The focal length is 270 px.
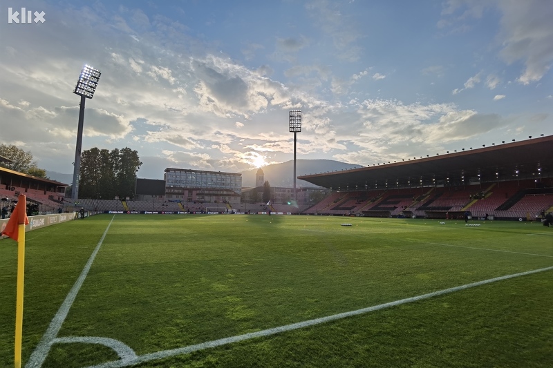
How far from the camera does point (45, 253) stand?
30.7ft

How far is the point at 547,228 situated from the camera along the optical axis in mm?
22641

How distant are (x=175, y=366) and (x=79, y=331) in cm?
169

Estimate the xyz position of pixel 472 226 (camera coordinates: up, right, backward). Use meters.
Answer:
(-4.10, 19.07, -26.00)

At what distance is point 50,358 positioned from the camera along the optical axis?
9.22 ft

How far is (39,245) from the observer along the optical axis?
11117 mm

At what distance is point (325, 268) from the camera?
23.8 ft

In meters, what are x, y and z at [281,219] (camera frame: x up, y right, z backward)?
(-5.37, 0.77, -39.94)

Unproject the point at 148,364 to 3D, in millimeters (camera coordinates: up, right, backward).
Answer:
(-1852, -1311, -2732)

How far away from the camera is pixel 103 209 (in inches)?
2489

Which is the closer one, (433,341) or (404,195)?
(433,341)

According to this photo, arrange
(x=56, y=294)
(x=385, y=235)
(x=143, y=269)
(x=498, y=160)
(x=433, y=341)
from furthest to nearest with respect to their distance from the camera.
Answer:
(x=498, y=160) > (x=385, y=235) > (x=143, y=269) > (x=56, y=294) > (x=433, y=341)

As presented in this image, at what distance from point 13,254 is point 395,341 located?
465 inches

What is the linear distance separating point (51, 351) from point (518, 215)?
51.7 meters

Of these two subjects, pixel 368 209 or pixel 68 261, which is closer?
pixel 68 261

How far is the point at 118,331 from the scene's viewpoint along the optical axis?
3.42 m

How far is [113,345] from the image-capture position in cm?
310

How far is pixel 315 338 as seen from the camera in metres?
3.29

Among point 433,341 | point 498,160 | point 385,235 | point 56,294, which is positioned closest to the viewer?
point 433,341

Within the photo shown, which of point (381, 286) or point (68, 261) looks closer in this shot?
point (381, 286)

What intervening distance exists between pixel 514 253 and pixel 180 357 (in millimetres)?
12568

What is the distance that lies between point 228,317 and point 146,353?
121 centimetres

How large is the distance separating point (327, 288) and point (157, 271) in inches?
170
